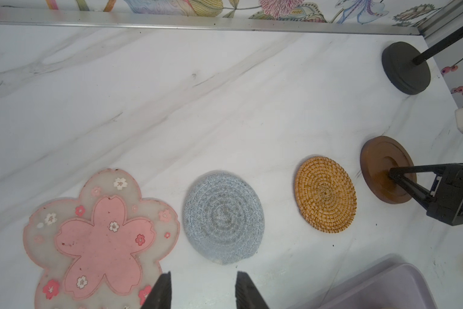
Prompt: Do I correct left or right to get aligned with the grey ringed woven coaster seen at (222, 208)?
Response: right

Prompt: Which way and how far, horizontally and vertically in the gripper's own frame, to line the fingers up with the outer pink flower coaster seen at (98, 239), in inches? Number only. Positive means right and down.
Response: (-4.5, 2.8)

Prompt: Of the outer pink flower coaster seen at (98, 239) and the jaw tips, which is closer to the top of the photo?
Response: the outer pink flower coaster seen at (98, 239)

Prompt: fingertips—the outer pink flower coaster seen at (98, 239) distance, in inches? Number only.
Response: 6.6

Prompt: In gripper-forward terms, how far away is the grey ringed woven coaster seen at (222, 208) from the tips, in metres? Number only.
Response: 0.146

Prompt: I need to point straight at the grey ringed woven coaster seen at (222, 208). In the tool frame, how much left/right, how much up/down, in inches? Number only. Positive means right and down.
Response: (0.9, 2.7)

